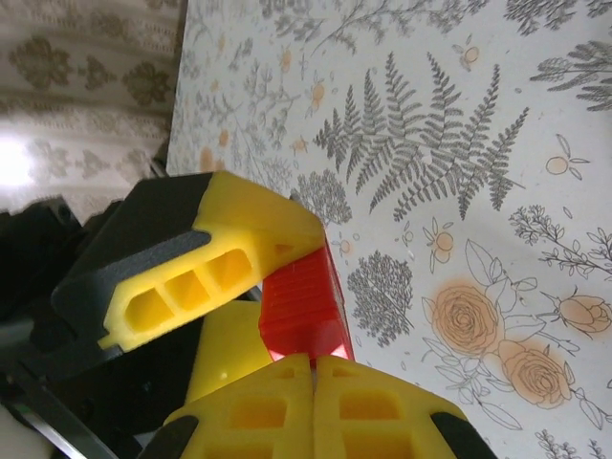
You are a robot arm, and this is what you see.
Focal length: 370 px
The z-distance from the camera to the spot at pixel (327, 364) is 82 millimetres.
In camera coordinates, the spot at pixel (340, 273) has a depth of 280 millimetres.
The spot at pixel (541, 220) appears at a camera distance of 171 millimetres.
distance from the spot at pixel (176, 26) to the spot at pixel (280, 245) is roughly 596 millimetres
